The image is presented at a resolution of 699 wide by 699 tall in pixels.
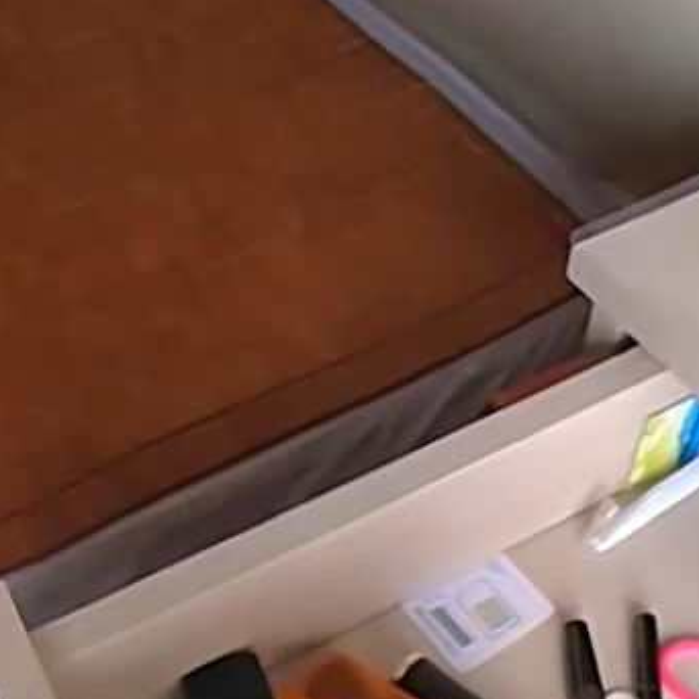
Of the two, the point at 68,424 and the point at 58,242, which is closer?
the point at 68,424

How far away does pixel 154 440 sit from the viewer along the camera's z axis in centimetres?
73.8

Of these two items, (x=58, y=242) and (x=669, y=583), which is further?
(x=58, y=242)

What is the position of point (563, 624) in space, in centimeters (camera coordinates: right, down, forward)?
(8.9, 11.6, 49.7)

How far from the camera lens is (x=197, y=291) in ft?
2.72

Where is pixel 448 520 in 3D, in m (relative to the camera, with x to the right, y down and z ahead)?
(0.040, 0.071, 0.483)

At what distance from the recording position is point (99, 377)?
77.6cm

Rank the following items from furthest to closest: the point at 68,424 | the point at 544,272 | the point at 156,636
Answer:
the point at 544,272, the point at 68,424, the point at 156,636

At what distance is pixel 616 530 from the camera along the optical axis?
529mm

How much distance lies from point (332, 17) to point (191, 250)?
0.32 m

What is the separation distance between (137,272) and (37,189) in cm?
14.6

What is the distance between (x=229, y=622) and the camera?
1.450 ft

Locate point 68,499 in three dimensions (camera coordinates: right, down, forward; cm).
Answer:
(-17.8, 9.5, 71.2)

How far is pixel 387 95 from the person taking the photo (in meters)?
0.99

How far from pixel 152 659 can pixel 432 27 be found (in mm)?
863

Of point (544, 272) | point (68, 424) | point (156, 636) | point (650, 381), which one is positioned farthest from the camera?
point (544, 272)

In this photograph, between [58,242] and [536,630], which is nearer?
[536,630]

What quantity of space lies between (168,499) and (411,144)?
372 millimetres

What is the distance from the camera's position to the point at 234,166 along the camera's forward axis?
902 millimetres

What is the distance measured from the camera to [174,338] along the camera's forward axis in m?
0.80

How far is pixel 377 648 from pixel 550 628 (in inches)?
2.94

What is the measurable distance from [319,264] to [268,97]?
19.1 centimetres

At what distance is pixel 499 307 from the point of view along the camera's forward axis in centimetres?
81.5
